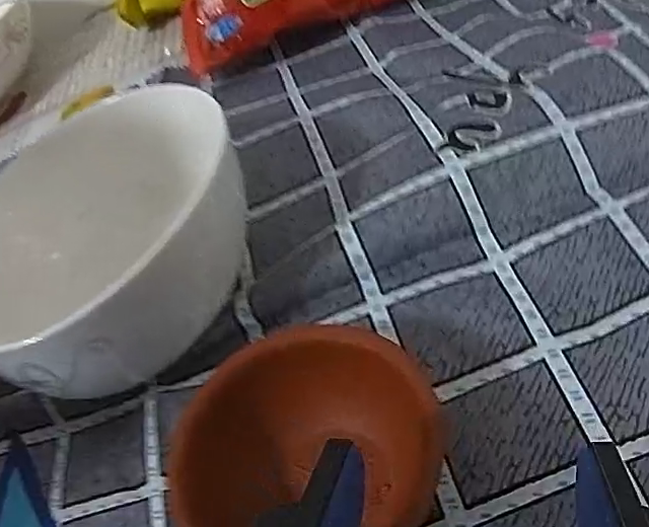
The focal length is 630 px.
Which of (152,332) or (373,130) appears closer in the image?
(152,332)

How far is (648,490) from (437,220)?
11.1 cm

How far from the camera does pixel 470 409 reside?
0.166 metres

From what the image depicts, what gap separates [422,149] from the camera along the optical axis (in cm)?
22.4

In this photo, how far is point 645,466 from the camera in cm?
13.6

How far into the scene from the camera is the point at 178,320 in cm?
18.2

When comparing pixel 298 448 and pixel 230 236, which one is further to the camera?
pixel 230 236

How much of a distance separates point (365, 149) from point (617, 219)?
0.339 feet

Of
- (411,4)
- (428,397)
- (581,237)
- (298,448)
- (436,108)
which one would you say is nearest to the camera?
(428,397)

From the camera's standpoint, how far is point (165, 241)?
16.5 cm

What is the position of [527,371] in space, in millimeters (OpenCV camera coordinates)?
(57, 30, 167)

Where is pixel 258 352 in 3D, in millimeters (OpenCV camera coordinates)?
(-18, 24, 167)

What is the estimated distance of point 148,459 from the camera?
0.190 m

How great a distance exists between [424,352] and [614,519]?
0.107 meters

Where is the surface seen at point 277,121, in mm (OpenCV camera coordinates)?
(-23, -64, 278)

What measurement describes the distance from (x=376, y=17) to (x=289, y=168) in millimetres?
132

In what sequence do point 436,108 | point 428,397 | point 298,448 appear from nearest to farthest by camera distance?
point 428,397 < point 298,448 < point 436,108

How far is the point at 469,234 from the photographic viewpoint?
8.17 inches

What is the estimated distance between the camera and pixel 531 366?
0.549ft

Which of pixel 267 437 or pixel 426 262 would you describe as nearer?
pixel 267 437

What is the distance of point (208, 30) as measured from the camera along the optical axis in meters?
0.311

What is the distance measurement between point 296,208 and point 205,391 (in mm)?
96

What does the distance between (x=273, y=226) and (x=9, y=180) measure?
0.115 meters
